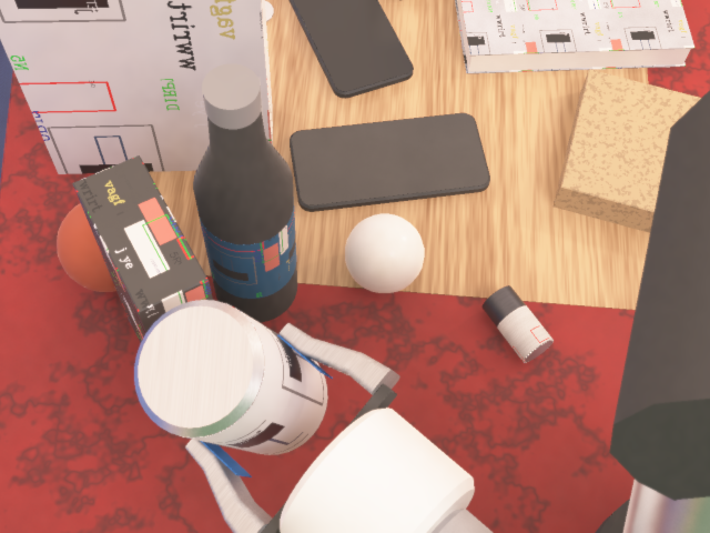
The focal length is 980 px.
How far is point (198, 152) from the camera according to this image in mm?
739

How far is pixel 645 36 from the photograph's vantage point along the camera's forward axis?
2.651 feet

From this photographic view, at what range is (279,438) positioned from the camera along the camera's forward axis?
0.525 meters

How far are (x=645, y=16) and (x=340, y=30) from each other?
25.6 centimetres

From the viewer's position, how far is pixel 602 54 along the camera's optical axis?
2.646 ft

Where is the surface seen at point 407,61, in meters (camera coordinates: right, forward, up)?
(0.043, 0.807, 0.168)

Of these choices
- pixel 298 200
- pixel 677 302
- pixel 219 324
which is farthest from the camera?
pixel 298 200

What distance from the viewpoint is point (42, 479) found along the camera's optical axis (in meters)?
0.647

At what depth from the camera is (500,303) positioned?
68.9cm

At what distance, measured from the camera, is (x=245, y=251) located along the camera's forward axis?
60.8 centimetres

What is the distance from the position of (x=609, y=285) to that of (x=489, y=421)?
143mm

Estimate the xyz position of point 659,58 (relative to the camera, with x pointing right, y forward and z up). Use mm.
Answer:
(254, 816, 174)

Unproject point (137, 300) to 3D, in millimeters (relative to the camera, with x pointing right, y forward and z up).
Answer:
(-113, 511, -17)

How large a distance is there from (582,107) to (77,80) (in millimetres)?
378

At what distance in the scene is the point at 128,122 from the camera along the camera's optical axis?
0.702 m

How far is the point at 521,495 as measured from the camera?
25.65 inches

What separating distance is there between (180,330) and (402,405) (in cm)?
24.5

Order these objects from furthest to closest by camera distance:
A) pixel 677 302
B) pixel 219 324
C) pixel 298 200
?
pixel 298 200, pixel 219 324, pixel 677 302

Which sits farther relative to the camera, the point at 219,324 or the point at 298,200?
the point at 298,200

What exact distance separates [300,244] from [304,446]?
0.155 meters

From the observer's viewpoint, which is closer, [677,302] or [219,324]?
[677,302]

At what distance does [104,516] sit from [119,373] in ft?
0.323
